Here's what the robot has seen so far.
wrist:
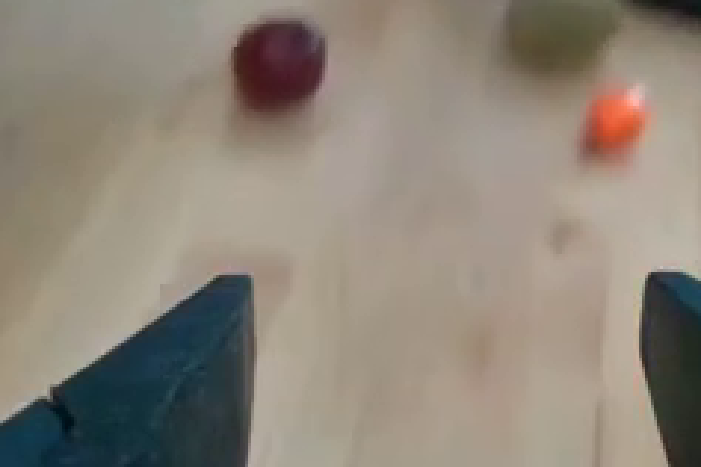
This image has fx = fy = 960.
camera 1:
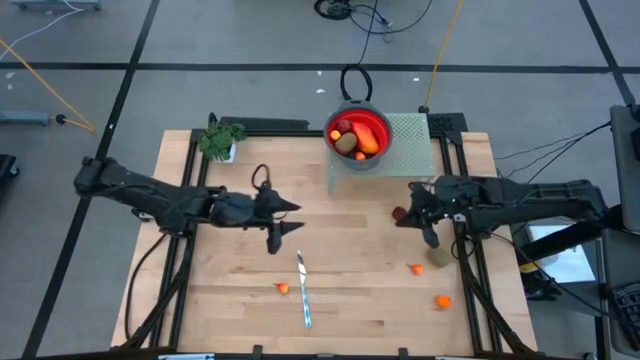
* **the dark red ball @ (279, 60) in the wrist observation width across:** 47 millimeters
